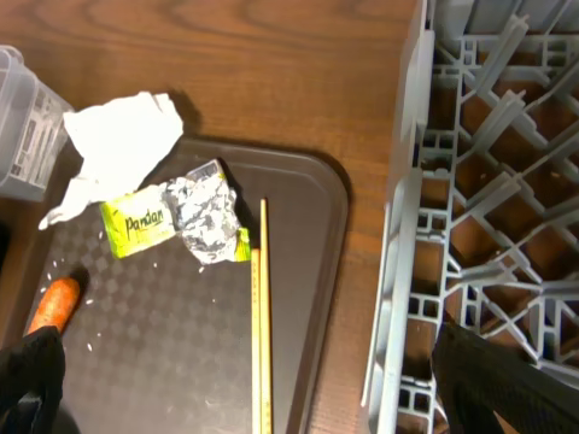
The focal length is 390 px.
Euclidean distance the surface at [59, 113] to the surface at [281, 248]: 27 cm.
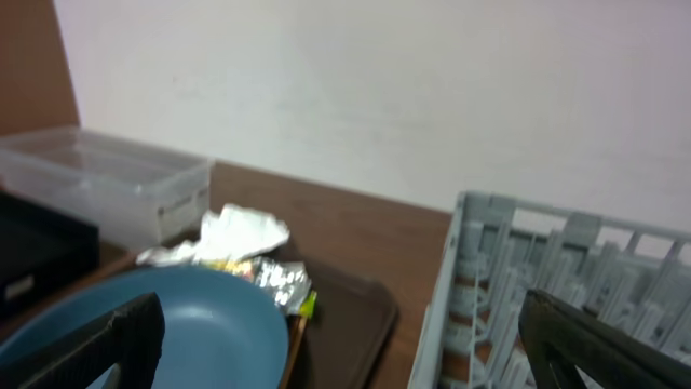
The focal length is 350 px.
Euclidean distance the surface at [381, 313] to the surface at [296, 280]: 10 cm.
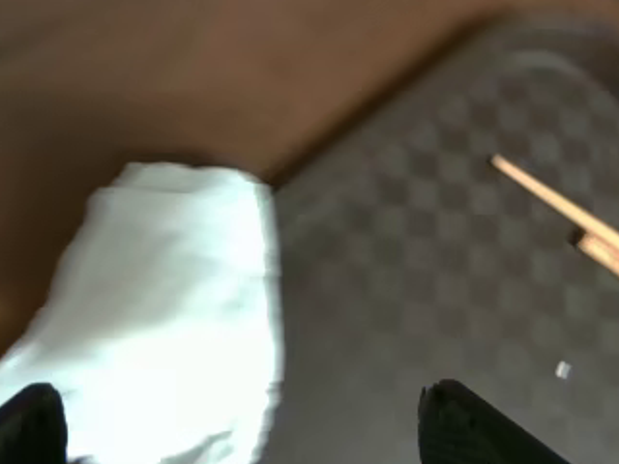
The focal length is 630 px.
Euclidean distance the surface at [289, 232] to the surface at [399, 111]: 7 cm.
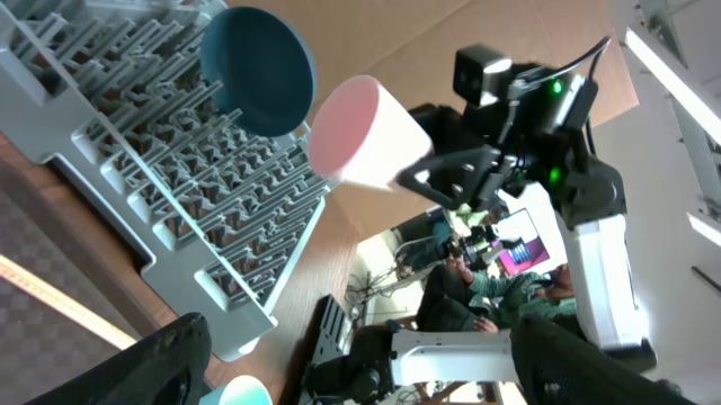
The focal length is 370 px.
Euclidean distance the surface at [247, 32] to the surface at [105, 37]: 19 cm.
